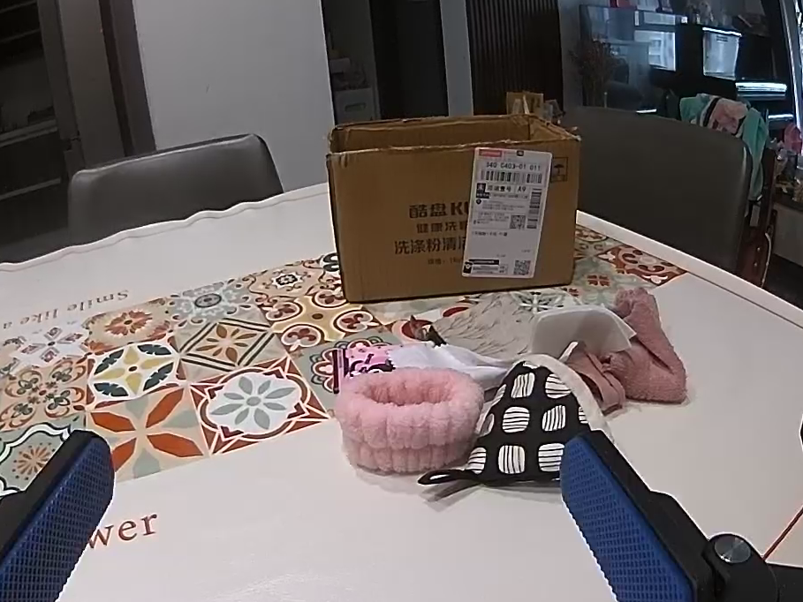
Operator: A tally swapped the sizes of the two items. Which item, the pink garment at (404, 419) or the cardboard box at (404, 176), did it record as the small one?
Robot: the cardboard box
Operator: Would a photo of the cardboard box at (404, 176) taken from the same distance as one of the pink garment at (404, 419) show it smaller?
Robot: no
